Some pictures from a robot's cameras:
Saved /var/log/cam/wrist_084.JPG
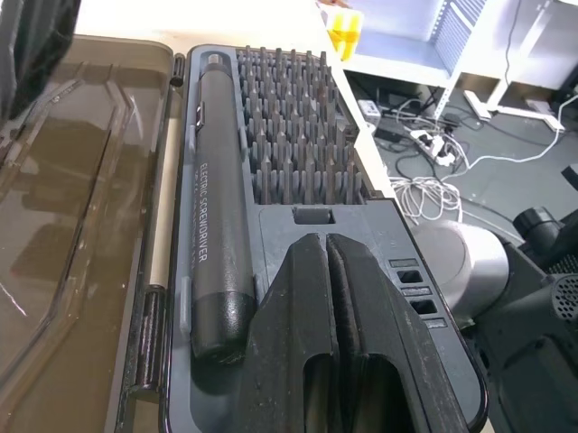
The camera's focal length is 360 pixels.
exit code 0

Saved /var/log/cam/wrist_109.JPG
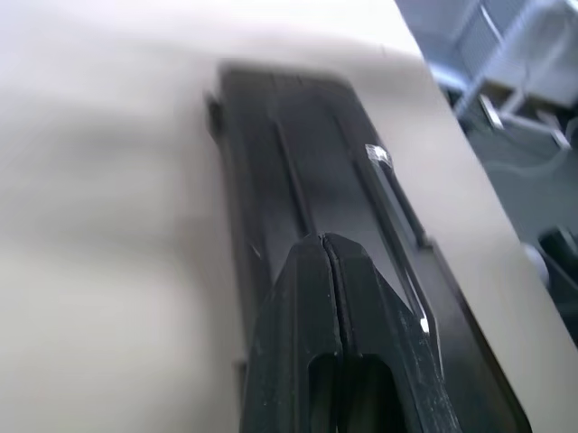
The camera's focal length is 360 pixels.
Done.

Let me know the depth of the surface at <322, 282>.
Approximately 6.8 centimeters
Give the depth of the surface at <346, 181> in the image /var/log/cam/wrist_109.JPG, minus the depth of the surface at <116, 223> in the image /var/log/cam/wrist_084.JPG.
3.1 centimeters
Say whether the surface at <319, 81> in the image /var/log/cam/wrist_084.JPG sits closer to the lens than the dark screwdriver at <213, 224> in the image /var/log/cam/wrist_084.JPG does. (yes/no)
No
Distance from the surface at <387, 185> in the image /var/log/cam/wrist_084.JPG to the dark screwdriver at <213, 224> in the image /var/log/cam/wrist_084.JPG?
Approximately 9.4 centimeters
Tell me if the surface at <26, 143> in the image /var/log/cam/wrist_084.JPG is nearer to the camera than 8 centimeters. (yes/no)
No
